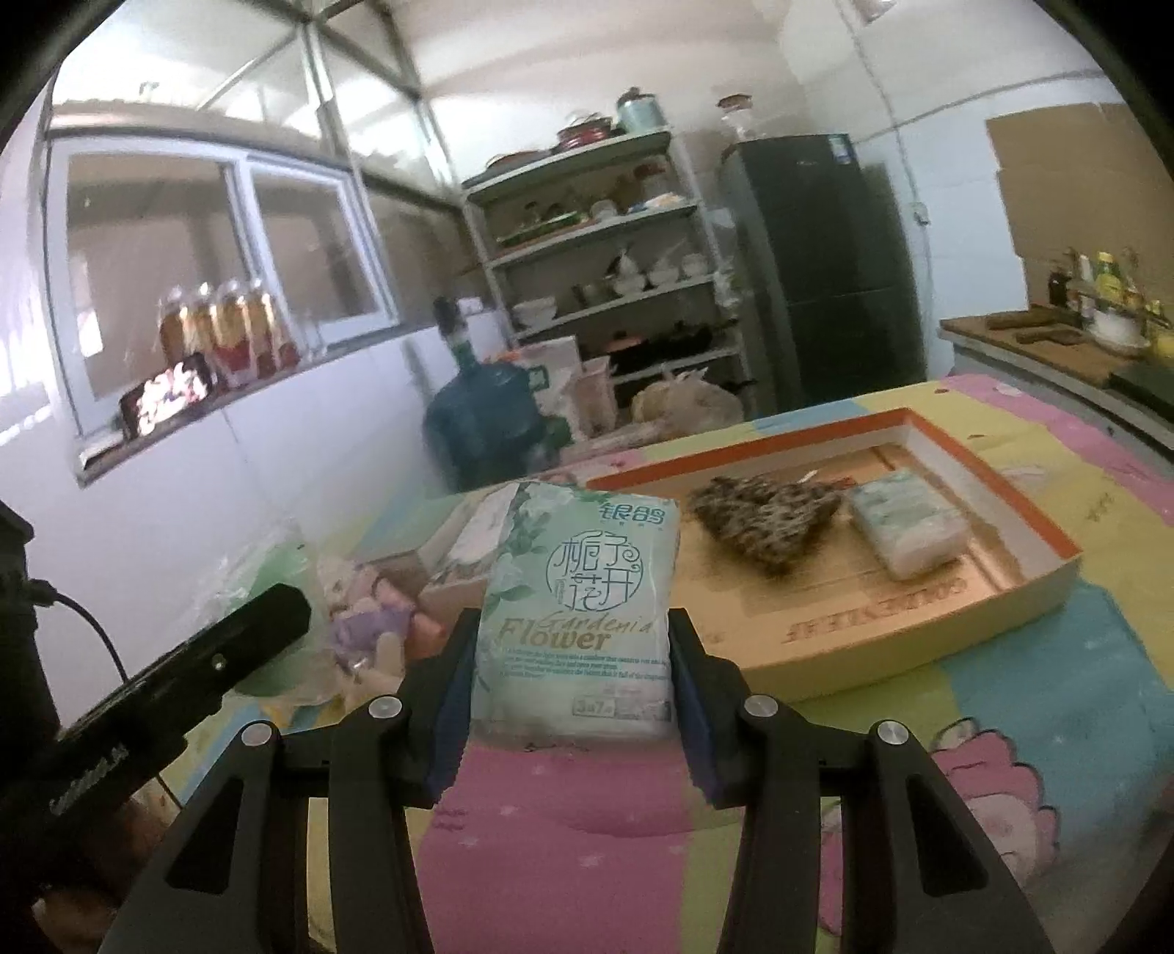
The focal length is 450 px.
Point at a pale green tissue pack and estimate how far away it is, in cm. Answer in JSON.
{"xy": [580, 610], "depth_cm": 10.4}
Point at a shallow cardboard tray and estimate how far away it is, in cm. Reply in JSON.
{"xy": [918, 639], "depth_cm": 14.5}
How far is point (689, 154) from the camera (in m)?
1.72
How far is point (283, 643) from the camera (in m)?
0.11
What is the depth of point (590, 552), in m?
0.11
